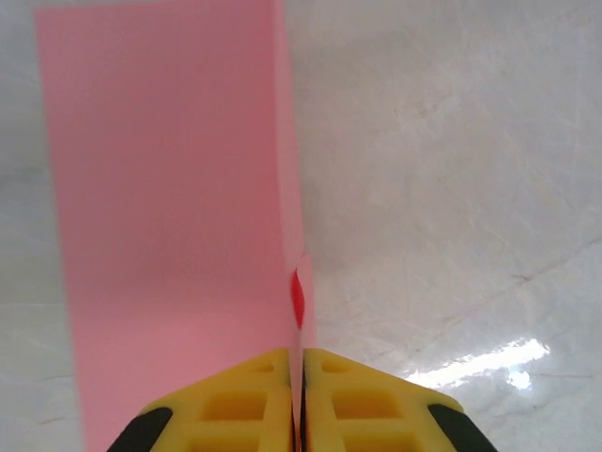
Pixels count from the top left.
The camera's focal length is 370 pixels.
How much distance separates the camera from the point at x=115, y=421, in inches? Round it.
About 6 inches
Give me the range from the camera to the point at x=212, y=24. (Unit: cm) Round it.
About 14 centimeters
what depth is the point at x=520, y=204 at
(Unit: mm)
About 153 millimeters
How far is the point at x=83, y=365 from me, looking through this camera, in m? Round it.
About 0.15 meters
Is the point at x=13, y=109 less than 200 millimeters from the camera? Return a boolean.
True
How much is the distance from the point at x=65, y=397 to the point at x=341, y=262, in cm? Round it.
About 13 centimeters
